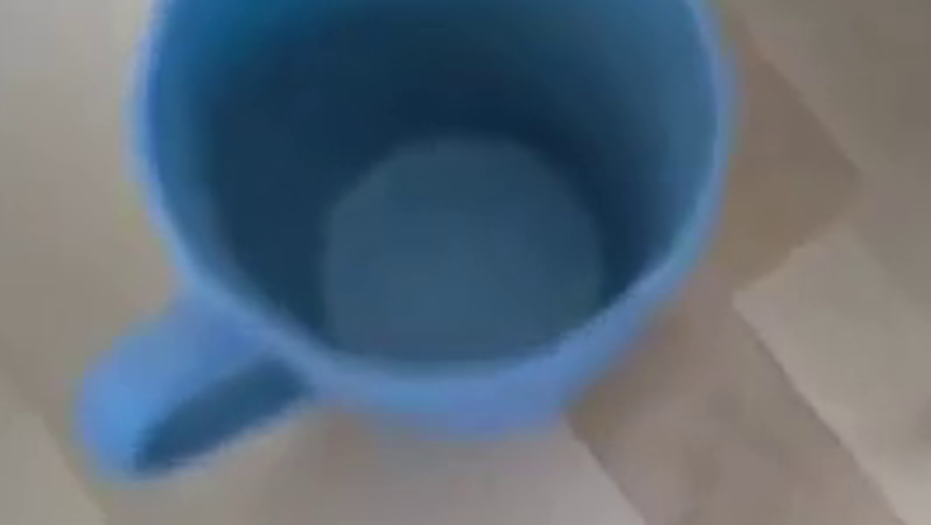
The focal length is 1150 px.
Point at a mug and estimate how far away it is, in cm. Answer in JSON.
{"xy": [432, 89], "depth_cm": 23.5}
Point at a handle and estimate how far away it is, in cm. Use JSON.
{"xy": [183, 390], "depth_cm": 17.5}
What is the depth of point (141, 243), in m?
0.26
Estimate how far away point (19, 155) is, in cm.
26.4
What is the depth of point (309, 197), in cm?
24.1
